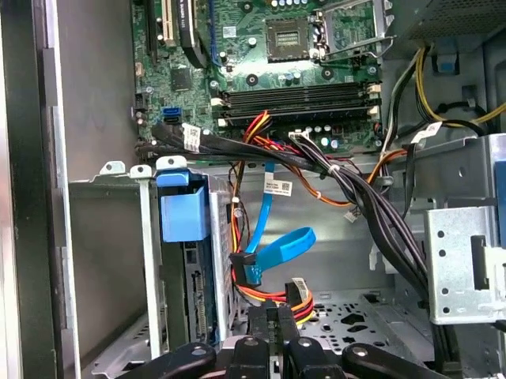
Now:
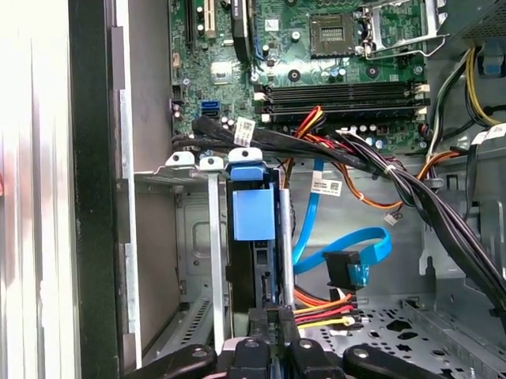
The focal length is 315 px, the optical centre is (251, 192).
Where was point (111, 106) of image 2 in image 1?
[44, 121]
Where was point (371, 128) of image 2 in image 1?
[326, 128]
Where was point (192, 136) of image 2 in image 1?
[155, 142]
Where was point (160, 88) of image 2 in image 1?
[121, 97]
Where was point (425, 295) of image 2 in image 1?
[386, 290]
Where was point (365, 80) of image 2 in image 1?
[321, 82]
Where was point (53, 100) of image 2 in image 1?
hidden
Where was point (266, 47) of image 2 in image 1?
[222, 54]
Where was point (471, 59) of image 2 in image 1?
[421, 59]
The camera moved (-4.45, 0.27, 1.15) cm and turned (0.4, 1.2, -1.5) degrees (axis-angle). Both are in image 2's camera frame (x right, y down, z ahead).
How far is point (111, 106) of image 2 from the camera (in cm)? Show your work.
Same point in image 1: (44, 121)
Lens distortion: small
With the camera's turn undone = (44, 121) rotated by (-0.4, -1.2, 1.5) degrees = (37, 117)
Disparity in x = 37 − 111 = -74 px
Pixels from centre = 37 − 251 = -214 px
Depth = (focal length × move right − pixels from centre × move ahead) / disparity = (315 × (-4.45) − (-214) × 1.15) / (-74) = (-1401.75 − (-246.1)) / (-74) = -1155.65 / (-74) = 15.6 cm
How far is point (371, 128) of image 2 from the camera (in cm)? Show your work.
Same point in image 1: (326, 128)
Lens distortion: small
With the camera's turn undone = (326, 128) rotated by (-0.4, -1.2, 1.5) degrees = (321, 132)
Disparity in x = 321 − 371 = -50 px
Pixels from centre = 321 − 251 = 70 px
Depth = (focal length × move right − pixels from centre × move ahead) / disparity = (315 × (-4.45) − 70 × 1.15) / (-50) = (-1401.75 − 80.5) / (-50) = -1482.25 / (-50) = 29.6 cm
